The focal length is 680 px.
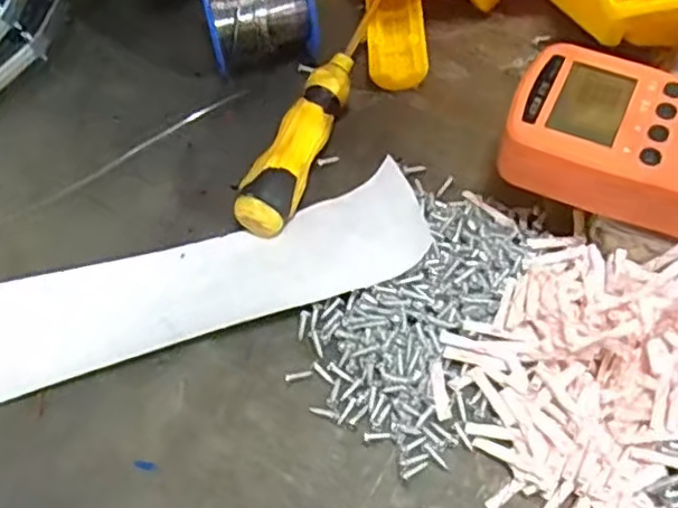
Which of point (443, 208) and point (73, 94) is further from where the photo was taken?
point (73, 94)

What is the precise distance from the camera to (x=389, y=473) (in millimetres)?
285

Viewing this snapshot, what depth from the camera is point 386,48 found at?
1.337 feet

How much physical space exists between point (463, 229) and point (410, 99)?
103mm

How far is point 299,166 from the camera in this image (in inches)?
13.79

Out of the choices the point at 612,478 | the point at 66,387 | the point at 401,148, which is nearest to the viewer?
the point at 612,478

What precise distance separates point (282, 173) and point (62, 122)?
15.3 cm

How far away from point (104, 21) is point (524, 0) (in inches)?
11.03

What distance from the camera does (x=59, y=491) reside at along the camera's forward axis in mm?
291

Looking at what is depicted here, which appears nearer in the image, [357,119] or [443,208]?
[443,208]

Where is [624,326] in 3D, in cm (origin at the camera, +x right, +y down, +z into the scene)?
(11.9, 3.0, 28.5)

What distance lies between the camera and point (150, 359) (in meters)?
0.317

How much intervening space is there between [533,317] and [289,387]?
0.372ft

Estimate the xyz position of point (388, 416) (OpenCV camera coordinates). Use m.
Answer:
(0.022, 0.071, 0.295)

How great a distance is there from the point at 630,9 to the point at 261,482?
0.263 m

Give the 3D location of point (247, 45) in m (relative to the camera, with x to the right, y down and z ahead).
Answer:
(-0.053, -0.122, 0.393)

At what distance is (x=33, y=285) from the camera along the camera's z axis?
0.331 meters

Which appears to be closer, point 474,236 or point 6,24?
point 474,236

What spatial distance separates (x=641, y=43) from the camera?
0.358 m

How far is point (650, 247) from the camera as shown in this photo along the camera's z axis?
1.011ft

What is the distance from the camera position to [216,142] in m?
0.390

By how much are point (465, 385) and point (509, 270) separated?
5.9 centimetres

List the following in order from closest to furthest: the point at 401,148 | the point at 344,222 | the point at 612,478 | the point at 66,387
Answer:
the point at 612,478
the point at 66,387
the point at 344,222
the point at 401,148
